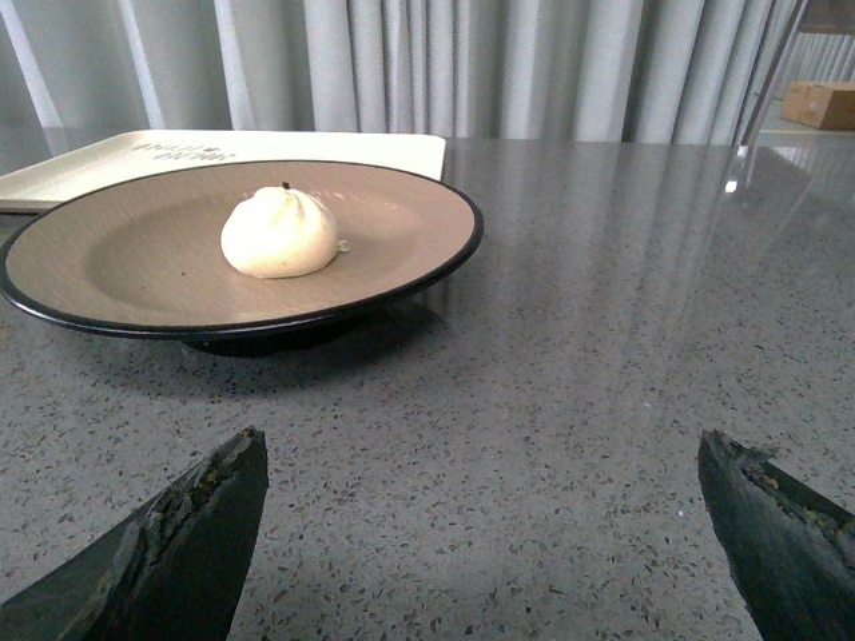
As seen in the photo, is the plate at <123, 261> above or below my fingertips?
Above.
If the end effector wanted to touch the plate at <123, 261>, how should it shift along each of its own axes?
16.4 centimeters to the left, 3.6 centimeters down, 17.4 centimeters forward.
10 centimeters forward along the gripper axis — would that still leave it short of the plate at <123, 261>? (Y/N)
Y.
